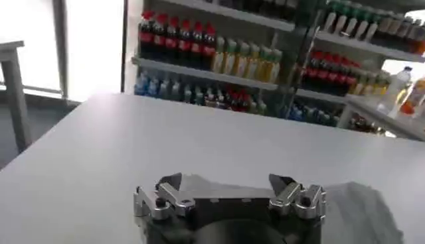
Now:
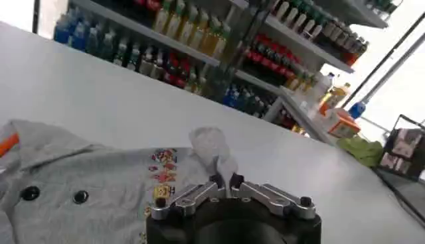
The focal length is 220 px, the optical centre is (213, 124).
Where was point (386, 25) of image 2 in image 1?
out of view
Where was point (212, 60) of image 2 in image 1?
[270, 85]
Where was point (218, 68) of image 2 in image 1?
[277, 92]
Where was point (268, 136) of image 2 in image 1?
[369, 145]
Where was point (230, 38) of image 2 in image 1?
[283, 61]
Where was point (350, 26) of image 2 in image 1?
[407, 15]
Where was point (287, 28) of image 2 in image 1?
[339, 36]
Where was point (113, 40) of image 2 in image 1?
[179, 90]
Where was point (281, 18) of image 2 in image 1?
[330, 29]
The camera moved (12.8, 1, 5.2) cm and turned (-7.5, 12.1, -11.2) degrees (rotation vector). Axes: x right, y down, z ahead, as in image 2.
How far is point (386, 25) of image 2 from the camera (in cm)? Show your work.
Match in image 1: out of view, so can't triangulate
Estimated depth ≈ 149.0 cm
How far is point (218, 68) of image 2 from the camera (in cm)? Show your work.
Match in image 1: (277, 92)
Lens distortion: small
Corrected for the turn = (277, 92) rotated by (7.5, -12.1, 11.2) degrees = (238, 72)
Shift in x = 238 - 218 = 20 px
Pixels from centre = 238 - 213 = 25 px
Depth = (focal length · move right - pixels from centre · move ahead) / shift = (220 · 12.8 - 25 · 5.2) / 20 = (2816 - 130) / 20 = 2686 / 20 = 134.3 cm
